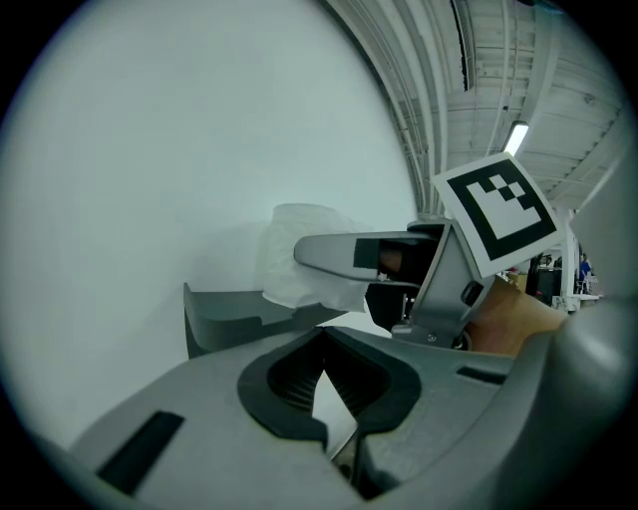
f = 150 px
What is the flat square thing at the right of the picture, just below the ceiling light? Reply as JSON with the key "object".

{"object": "black-and-white fiducial marker"}

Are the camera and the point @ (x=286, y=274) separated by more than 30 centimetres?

No

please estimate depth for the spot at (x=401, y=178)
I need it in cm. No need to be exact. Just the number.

116

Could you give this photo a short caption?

Grey gripper beside a white wall

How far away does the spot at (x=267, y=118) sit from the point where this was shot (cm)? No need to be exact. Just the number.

17

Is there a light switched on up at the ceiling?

Yes, one is lit.

